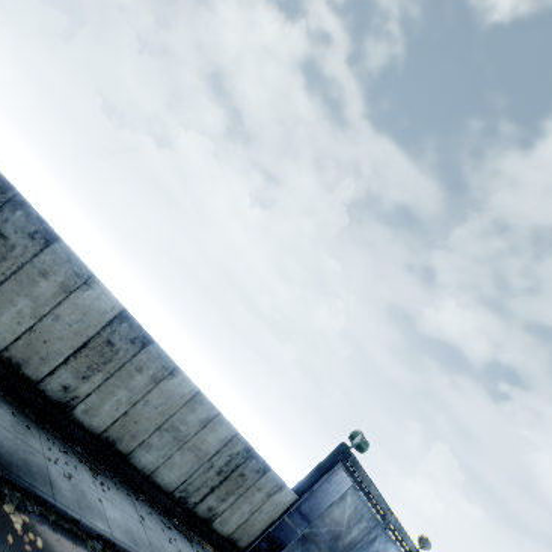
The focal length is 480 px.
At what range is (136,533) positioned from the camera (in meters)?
11.4

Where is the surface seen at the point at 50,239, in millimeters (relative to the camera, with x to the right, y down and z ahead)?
(-4921, -789, 9974)

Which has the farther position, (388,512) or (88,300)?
(388,512)

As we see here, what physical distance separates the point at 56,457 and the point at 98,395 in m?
1.93

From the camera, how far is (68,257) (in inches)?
406

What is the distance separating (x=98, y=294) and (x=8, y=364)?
2.61m

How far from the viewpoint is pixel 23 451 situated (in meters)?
9.25

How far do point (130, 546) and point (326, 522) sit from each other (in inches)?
442

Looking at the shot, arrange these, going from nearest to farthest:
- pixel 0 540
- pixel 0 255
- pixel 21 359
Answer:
1. pixel 0 540
2. pixel 0 255
3. pixel 21 359

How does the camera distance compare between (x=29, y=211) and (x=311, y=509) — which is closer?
(x=29, y=211)

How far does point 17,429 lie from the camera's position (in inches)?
384

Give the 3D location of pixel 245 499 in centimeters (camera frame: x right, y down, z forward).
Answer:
(-113, 786, 1649)

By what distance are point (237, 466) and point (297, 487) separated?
383 cm

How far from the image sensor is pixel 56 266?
33.6 feet

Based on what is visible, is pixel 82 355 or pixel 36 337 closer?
pixel 36 337

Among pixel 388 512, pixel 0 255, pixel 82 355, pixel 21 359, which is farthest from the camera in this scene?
pixel 388 512

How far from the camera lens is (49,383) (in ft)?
36.3

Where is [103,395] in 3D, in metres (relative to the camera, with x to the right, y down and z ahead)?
(-4.54, 3.16, 12.00)

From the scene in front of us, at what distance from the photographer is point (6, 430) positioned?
30.4ft

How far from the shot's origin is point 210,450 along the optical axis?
581 inches

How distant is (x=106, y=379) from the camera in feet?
39.0

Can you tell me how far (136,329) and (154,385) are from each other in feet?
6.16

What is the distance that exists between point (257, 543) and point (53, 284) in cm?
1290
